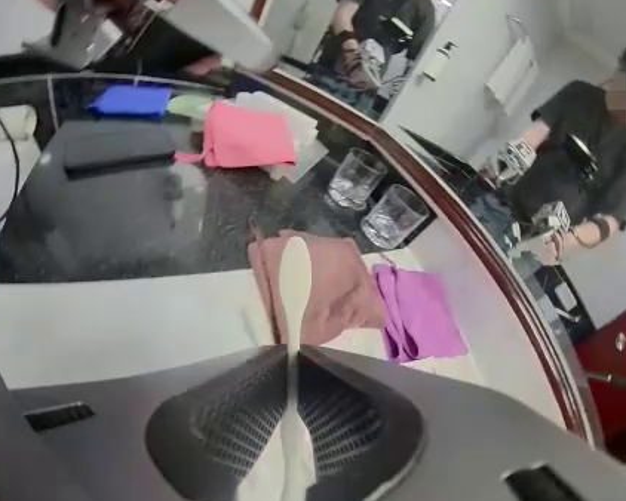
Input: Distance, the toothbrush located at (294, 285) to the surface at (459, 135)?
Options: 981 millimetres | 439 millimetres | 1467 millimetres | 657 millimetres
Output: 1467 millimetres
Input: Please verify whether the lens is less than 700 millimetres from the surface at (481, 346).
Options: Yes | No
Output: Yes
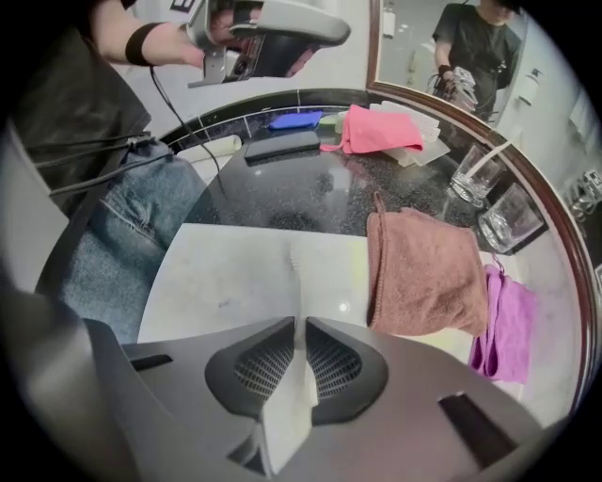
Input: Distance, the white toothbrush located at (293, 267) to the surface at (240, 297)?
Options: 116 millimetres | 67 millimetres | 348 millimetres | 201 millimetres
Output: 67 millimetres
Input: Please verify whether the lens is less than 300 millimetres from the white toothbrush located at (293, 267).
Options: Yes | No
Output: Yes
